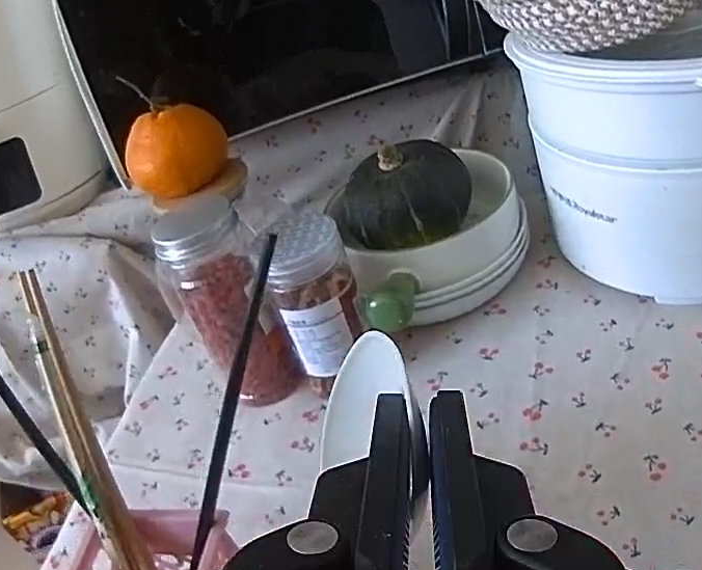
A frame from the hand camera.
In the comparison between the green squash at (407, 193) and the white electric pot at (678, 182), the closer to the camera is the white electric pot.
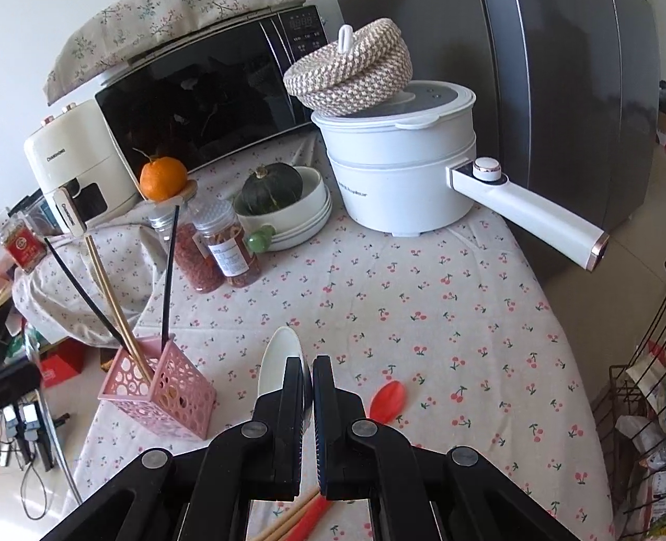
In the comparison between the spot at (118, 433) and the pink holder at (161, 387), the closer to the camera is the pink holder at (161, 387).
